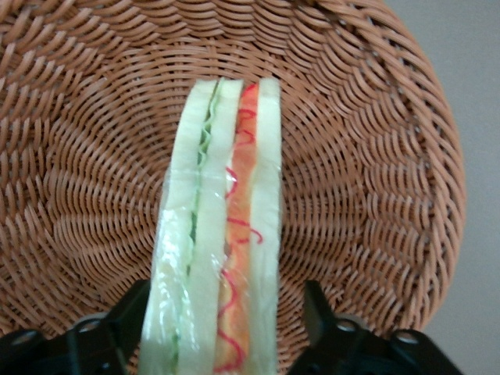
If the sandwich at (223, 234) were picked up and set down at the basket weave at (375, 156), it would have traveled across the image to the right.
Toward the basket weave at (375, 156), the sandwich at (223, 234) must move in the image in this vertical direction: up.
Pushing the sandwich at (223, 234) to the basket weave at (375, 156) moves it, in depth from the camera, farther
